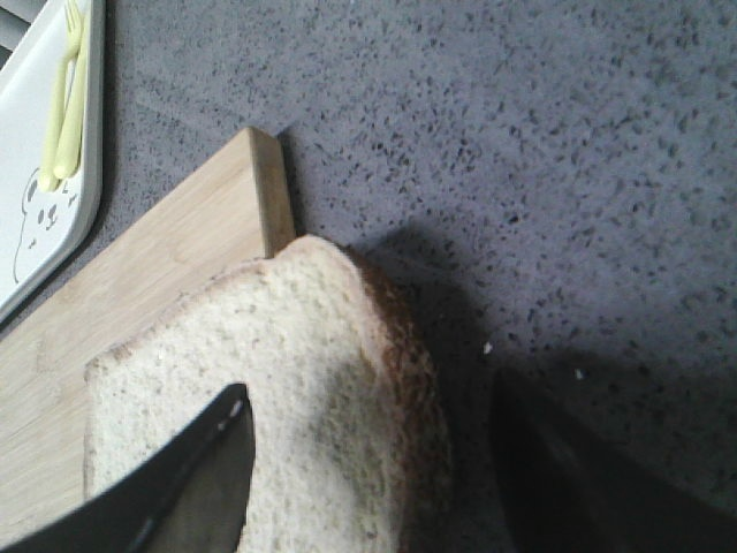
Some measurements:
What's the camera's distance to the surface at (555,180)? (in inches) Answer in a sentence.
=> Measured from the camera, the surface at (555,180) is 5.8 in away.
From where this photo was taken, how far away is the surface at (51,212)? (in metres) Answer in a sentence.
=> The camera is separated from the surface at (51,212) by 0.372 m.
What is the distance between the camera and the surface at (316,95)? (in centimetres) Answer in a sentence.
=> The distance from the camera to the surface at (316,95) is 22.4 cm.
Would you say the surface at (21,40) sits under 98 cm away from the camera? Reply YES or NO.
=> YES.
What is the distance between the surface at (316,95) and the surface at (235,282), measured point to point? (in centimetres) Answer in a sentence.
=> In the real scene, the surface at (316,95) and the surface at (235,282) are separated by 9.2 cm, point to point.
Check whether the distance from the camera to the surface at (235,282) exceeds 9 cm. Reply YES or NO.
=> YES.
